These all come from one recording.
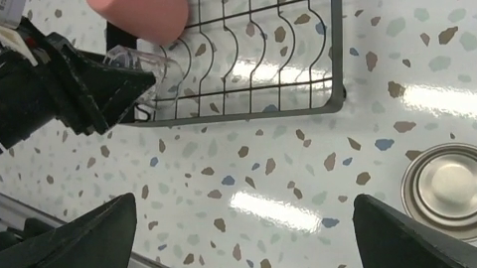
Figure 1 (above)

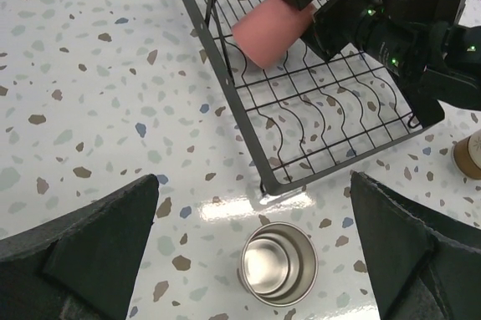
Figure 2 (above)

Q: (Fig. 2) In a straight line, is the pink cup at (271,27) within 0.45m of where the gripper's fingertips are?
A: yes
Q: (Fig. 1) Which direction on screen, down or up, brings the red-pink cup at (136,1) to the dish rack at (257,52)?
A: down
